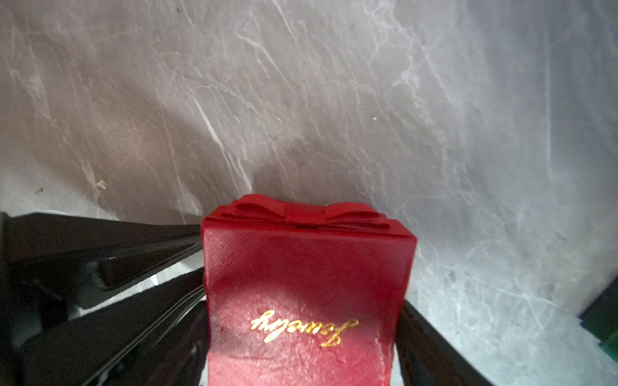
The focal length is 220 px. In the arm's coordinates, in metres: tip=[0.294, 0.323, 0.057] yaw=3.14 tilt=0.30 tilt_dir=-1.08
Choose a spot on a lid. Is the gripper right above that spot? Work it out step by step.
Lid: at (308, 284)
Spot straight below the gripper: (303, 311)
Error right in the picture: about 0.002 m
Error up in the picture: about 0.016 m
Picture right, in the arm's axes = (cos(yaw), sin(yaw)) = (cos(3.14), sin(3.14)) = (-1.000, 0.002)
Picture up, in the arm's axes = (-sin(yaw), cos(yaw)) = (-0.002, -1.000)
Move = error right * picture right + error up * picture up = 0.002 * (-1.000, 0.002) + 0.016 * (-0.002, -1.000) = (-0.002, -0.016) m
Goal = tip + move = (0.294, 0.323) + (-0.002, -0.016) = (0.292, 0.307) m
Distance to move = sqrt((-0.002)^2 + (-0.016)^2) = 0.016 m
Lined up (within 0.02 m)? 0.016 < 0.02, so yes
